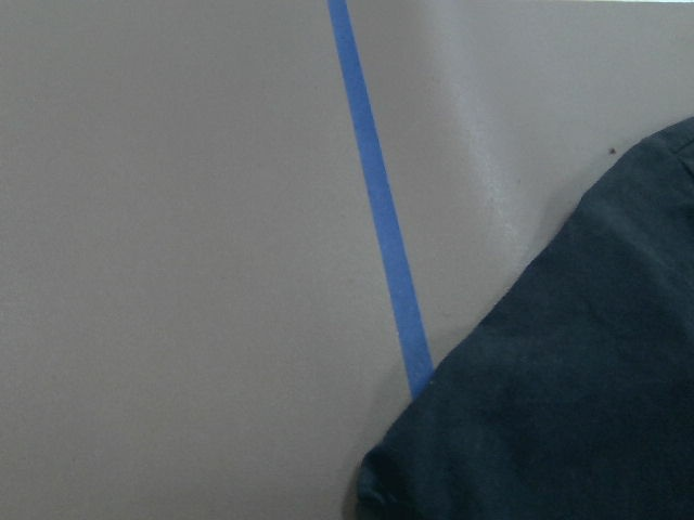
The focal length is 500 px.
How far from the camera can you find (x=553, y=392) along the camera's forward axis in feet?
0.59

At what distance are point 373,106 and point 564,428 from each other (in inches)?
6.31

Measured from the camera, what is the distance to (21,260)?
18.4 centimetres

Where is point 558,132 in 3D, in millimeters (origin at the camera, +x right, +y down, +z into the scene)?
(104, -64, 247)

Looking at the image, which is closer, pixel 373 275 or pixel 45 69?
pixel 373 275

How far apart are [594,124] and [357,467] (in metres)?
0.20

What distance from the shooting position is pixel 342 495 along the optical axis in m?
0.16

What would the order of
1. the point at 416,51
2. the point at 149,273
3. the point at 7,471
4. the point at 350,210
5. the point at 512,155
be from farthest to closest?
the point at 416,51, the point at 512,155, the point at 350,210, the point at 149,273, the point at 7,471

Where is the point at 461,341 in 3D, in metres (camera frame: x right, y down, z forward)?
(0.042, 0.029, 0.187)

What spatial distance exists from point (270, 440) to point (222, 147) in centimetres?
12.4

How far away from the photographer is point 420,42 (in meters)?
0.27

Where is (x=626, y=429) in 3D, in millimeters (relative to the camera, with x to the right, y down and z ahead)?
(98, 59, 177)

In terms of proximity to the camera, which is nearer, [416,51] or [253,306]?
[253,306]

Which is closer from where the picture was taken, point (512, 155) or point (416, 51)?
point (512, 155)

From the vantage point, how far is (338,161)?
0.22 meters

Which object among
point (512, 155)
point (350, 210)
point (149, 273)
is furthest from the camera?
point (512, 155)

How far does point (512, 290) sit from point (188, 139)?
0.493 feet

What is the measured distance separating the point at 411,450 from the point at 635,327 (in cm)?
10.2

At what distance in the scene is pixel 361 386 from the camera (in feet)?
0.58

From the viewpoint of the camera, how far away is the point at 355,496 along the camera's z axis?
159 mm

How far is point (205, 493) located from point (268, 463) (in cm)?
2.0

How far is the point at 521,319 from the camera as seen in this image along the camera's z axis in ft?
0.63

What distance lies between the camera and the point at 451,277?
201mm
